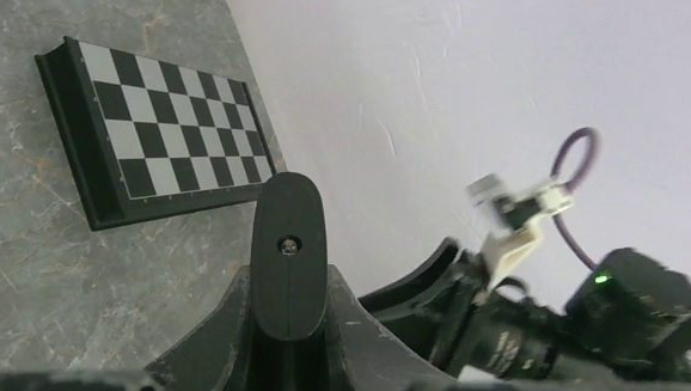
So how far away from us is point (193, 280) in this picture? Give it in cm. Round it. roughly 52 cm
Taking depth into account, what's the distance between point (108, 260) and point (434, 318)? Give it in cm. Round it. roughly 27 cm
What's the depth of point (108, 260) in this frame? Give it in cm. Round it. roughly 42 cm
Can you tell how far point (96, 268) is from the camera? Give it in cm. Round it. roughly 40 cm
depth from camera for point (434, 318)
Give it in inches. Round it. roughly 14 in
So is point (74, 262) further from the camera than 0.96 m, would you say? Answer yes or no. no
